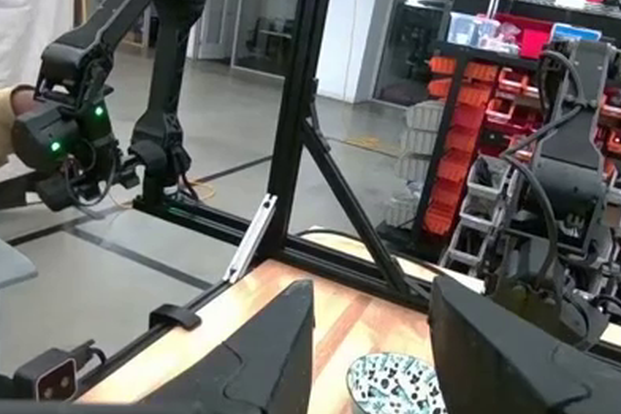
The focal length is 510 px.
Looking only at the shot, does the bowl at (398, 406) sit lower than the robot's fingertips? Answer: Yes.
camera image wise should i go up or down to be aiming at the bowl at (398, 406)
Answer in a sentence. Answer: It has to go down to point at the bowl at (398, 406).
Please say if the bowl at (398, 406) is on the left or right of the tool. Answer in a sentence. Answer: It's right for the bowl at (398, 406).
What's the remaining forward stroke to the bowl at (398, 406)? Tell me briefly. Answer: Roughly 32 centimetres.
